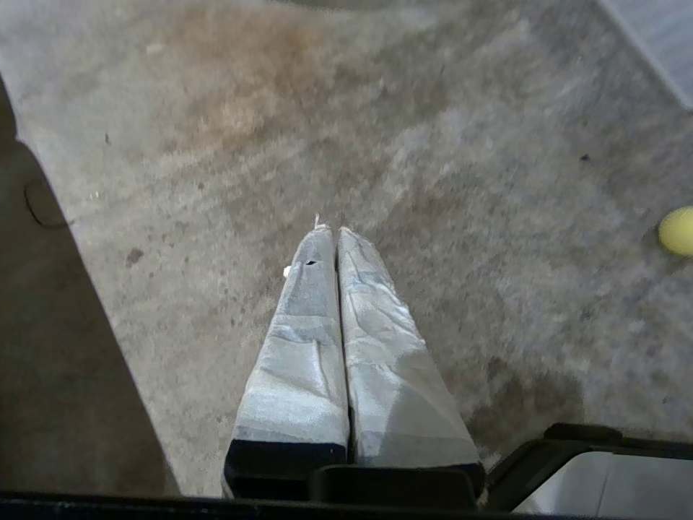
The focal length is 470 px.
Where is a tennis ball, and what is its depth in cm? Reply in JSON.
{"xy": [691, 228], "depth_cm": 61.1}
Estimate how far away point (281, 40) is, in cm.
74.8
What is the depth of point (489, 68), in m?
0.731
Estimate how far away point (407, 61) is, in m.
0.736
